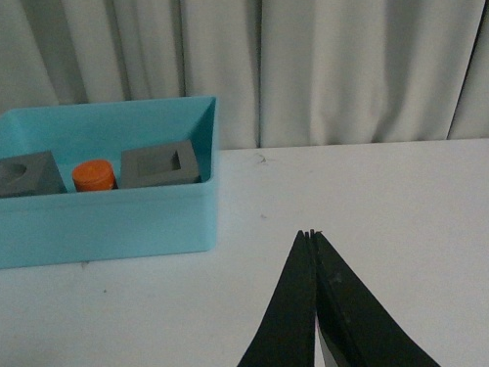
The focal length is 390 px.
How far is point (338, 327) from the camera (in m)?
0.071
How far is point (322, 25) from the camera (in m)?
0.540
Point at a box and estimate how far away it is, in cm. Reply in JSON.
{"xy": [20, 231], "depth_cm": 41.2}
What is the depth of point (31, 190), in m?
0.433
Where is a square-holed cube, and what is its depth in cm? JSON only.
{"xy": [160, 164], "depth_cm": 48.1}
